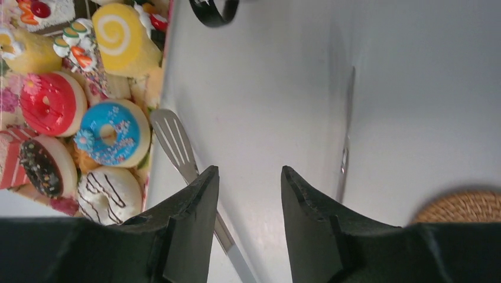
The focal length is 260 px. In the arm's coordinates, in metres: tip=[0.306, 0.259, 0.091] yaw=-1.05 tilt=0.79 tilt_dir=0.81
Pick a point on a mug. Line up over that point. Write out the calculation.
Mug: pixel (214, 19)
Going straight down, the gripper lands at: (276, 146)
Error right in the image ~ -0.031 m
Error up in the image ~ 0.094 m
Image right, in the arm's axes = (cos(yaw), sin(yaw)) = (cos(-1.05), sin(-1.05)) = (0.498, -0.867)
Image up, in the arm's axes = (-sin(yaw), cos(yaw)) = (0.867, 0.498)
Move = error right * image right + error up * image up = -0.031 * (0.498, -0.867) + 0.094 * (0.867, 0.498) = (0.066, 0.074) m
Target = tip + move = (0.306, 0.259) + (0.066, 0.074) = (0.372, 0.333) m
Length of the move = sqrt(0.066**2 + 0.074**2) = 0.099 m
Lined up to begin with (within 0.02 m)? 0.099 >= 0.02, so no
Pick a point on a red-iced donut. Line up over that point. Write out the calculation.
Red-iced donut: pixel (52, 95)
Going straight down, the gripper lands at: (276, 146)
Error right in the image ~ -0.215 m
Error up in the image ~ 0.046 m
Image right, in the arm's axes = (cos(yaw), sin(yaw)) = (cos(-1.05), sin(-1.05)) = (0.498, -0.867)
Image up, in the arm's axes = (-sin(yaw), cos(yaw)) = (0.867, 0.498)
Move = error right * image right + error up * image up = -0.215 * (0.498, -0.867) + 0.046 * (0.867, 0.498) = (-0.067, 0.209) m
Target = tip + move = (0.306, 0.259) + (-0.067, 0.209) = (0.239, 0.468) m
Length of the move = sqrt((-0.067)**2 + 0.209**2) = 0.219 m
Lined up to begin with (within 0.02 m)? 0.219 >= 0.02, so no
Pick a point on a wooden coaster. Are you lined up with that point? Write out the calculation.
Wooden coaster: pixel (474, 206)
Going straight down, the gripper lands at: (276, 146)
Error right in the image ~ 0.153 m
Error up in the image ~ -0.037 m
Image right, in the arm's axes = (cos(yaw), sin(yaw)) = (cos(-1.05), sin(-1.05)) = (0.498, -0.867)
Image up, in the arm's axes = (-sin(yaw), cos(yaw)) = (0.867, 0.498)
Move = error right * image right + error up * image up = 0.153 * (0.498, -0.867) + (-0.037) * (0.867, 0.498) = (0.044, -0.151) m
Target = tip + move = (0.306, 0.259) + (0.044, -0.151) = (0.350, 0.108) m
Length of the move = sqrt(0.044**2 + (-0.151)**2) = 0.157 m
Lined up (within 0.02 m)? 0.157 >= 0.02, so no
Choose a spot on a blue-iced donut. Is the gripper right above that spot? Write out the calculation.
Blue-iced donut: pixel (115, 116)
Going straight down, the gripper lands at: (276, 146)
Error right in the image ~ -0.143 m
Error up in the image ~ 0.027 m
Image right, in the arm's axes = (cos(yaw), sin(yaw)) = (cos(-1.05), sin(-1.05)) = (0.498, -0.867)
Image up, in the arm's axes = (-sin(yaw), cos(yaw)) = (0.867, 0.498)
Move = error right * image right + error up * image up = -0.143 * (0.498, -0.867) + 0.027 * (0.867, 0.498) = (-0.048, 0.137) m
Target = tip + move = (0.306, 0.259) + (-0.048, 0.137) = (0.258, 0.396) m
Length of the move = sqrt((-0.048)**2 + 0.137**2) = 0.145 m
Lined up (within 0.02 m)? 0.145 >= 0.02, so no
